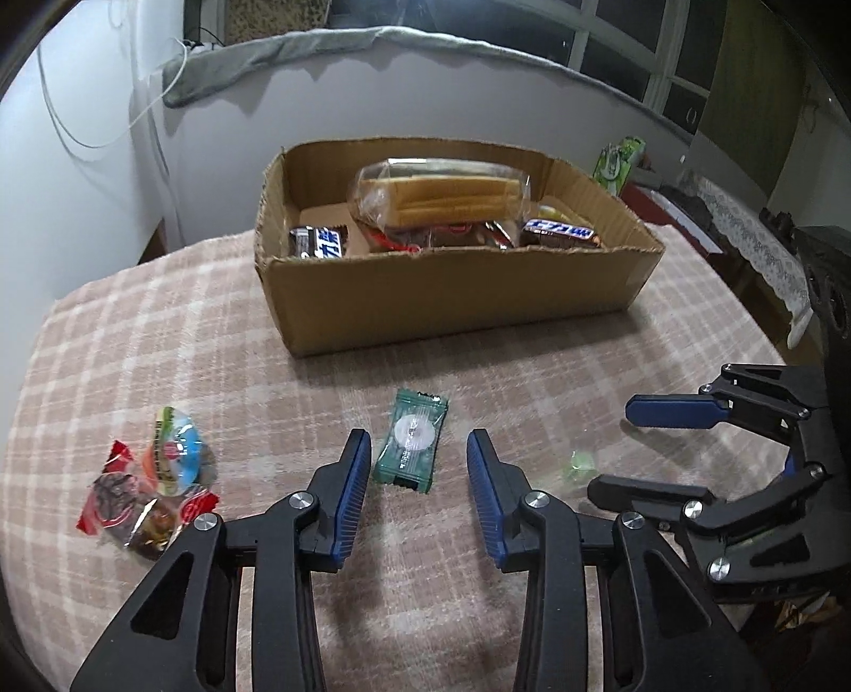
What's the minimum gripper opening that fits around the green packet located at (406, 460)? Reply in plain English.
Probably around 2.2 cm.
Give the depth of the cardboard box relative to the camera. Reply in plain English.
About 13.8 cm.
